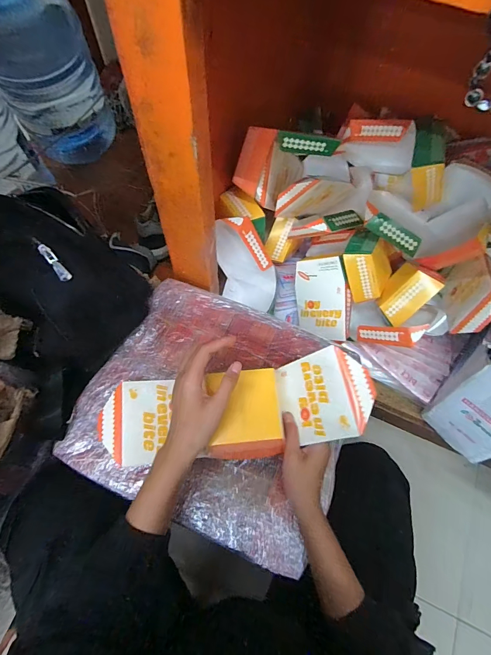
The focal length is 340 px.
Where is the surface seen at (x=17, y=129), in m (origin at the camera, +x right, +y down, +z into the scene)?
(-0.567, -0.493, 0.849)

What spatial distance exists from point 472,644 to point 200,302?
109.6 centimetres

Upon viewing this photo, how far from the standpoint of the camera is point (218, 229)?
65.2 centimetres

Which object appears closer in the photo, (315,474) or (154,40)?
(154,40)

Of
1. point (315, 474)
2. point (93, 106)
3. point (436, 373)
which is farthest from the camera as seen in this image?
point (93, 106)

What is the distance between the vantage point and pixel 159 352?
1.788 feet

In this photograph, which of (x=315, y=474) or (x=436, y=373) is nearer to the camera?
(x=315, y=474)

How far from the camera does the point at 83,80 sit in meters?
0.911

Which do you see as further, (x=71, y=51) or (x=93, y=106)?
(x=93, y=106)

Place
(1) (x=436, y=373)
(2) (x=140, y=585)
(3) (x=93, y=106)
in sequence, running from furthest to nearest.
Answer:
1. (3) (x=93, y=106)
2. (1) (x=436, y=373)
3. (2) (x=140, y=585)

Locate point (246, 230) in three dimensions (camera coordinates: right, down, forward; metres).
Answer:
(0.003, -0.173, 0.606)

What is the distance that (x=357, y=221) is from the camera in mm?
619

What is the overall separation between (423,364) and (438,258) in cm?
23.0

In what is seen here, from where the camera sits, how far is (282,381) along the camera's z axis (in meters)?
0.474

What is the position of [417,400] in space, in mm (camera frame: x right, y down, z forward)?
(341, 146, 676)

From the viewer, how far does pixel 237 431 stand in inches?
16.54

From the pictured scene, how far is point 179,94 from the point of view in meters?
0.330

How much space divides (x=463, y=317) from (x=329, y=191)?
315 mm

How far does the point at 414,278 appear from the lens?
1.916 ft

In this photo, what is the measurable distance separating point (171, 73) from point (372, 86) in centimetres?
83.7

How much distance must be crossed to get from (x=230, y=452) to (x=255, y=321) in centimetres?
22.3

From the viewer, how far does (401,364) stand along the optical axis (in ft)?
2.319

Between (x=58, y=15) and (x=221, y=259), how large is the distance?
2.363ft
